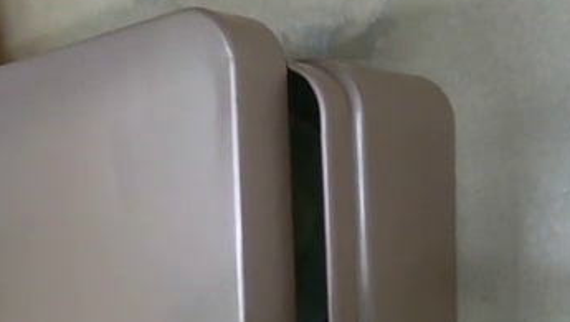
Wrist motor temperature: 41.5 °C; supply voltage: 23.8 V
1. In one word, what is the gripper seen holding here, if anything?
Nothing
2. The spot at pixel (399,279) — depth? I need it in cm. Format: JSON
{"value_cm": 17.0}
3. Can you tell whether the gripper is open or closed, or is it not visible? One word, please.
Unseen
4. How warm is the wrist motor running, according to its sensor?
41.5 °C
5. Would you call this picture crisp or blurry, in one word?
Blurry
